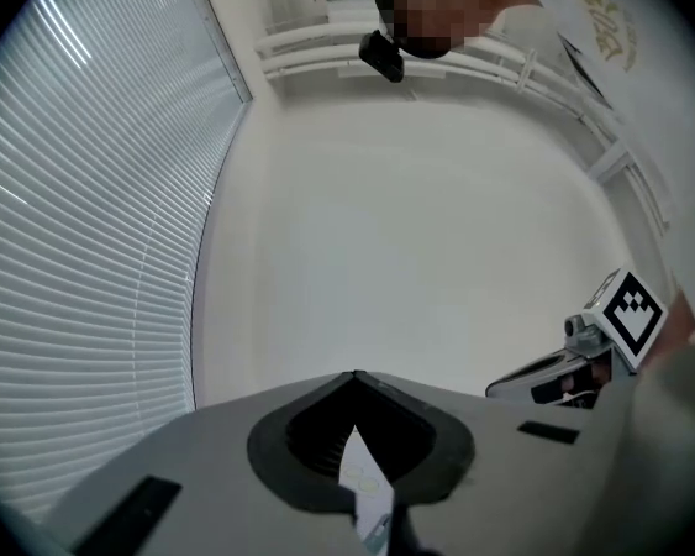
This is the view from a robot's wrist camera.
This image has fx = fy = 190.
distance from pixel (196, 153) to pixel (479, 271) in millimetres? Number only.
1137

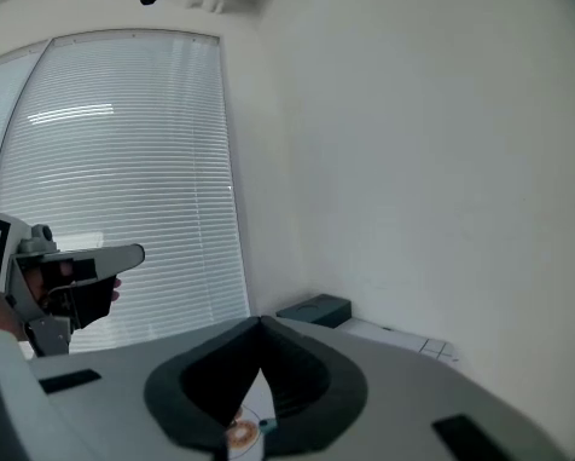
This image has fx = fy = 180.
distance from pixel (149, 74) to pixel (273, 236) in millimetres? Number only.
998

